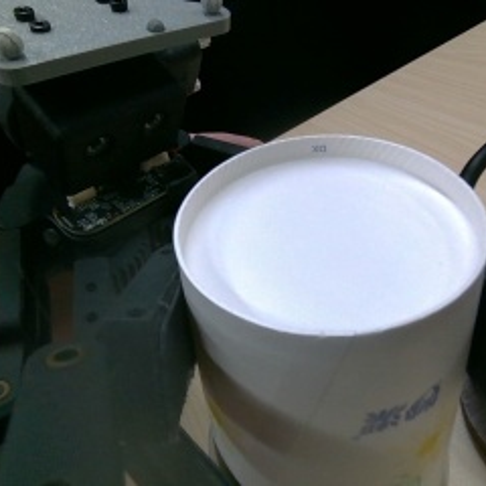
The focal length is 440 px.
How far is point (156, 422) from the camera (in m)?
0.073
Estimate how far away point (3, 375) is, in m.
0.106
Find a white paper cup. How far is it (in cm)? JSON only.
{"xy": [335, 229], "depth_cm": 7.9}
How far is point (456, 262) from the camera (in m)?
0.074
